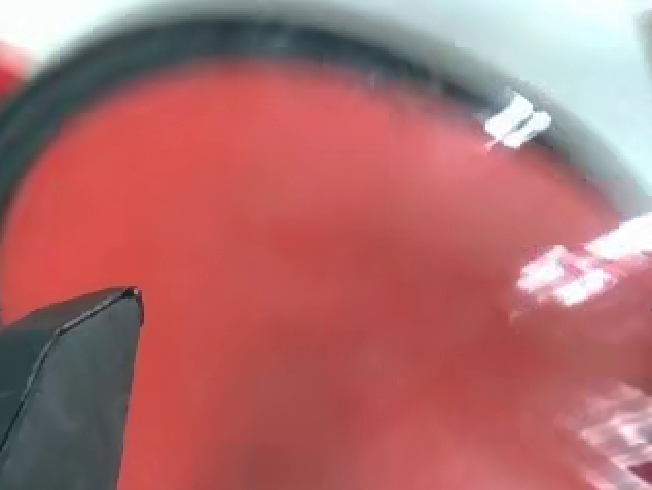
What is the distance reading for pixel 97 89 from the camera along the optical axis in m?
0.20

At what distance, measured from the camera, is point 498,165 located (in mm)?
250

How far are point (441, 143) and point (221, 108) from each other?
2.73 inches

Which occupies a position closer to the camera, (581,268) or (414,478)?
(414,478)

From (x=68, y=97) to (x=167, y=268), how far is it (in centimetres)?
5.3

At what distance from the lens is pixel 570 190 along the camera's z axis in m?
0.26

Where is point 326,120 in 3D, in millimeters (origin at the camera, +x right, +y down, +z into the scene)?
(0, -36, 234)

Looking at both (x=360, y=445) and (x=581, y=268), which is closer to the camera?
(x=360, y=445)

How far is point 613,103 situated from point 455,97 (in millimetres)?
104

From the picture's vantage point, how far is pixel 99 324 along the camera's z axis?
0.09 meters

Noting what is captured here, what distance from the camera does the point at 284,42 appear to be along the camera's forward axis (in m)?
0.24

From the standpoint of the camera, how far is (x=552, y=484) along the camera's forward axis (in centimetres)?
18.1

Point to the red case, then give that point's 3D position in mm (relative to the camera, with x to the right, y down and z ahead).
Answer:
[323, 338], at (0, 21, 186)

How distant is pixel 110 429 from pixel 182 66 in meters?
0.15

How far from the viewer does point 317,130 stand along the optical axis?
22.9 centimetres

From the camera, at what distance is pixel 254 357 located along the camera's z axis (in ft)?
0.58

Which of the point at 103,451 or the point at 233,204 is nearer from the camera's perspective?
the point at 103,451

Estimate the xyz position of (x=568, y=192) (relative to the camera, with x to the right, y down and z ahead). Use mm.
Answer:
(76, -17, 254)
